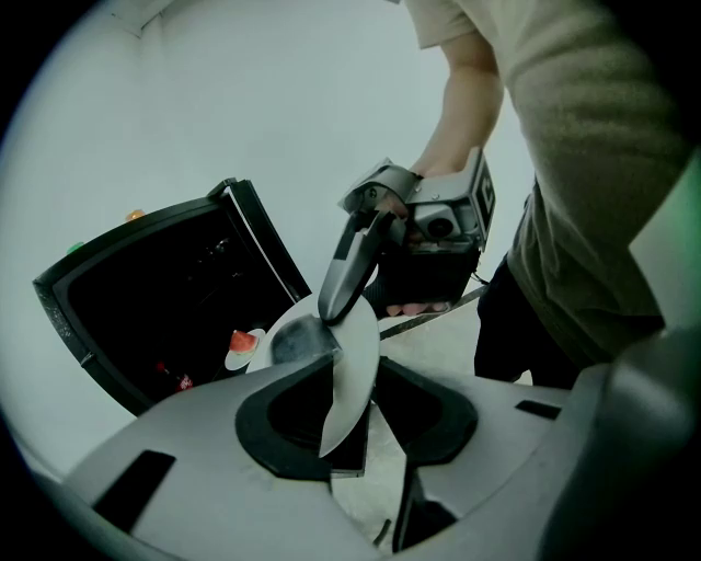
- foreground pick, pixel (469, 295) vs pixel (255, 160): Pixel (255, 160)
- pixel (389, 139) ↔ pixel (477, 297) distance: 114.9 centimeters
- further back: pixel (444, 191) or pixel (450, 239): Pixel (450, 239)
- pixel (477, 297) distance from viewpoint: 105.0 centimeters
- distance camera to pixel (389, 139): 56.1 centimeters
- pixel (450, 239) distance from pixel (444, 191): 3.9 centimeters
- pixel (274, 207) z distance from camera: 62.3 centimeters
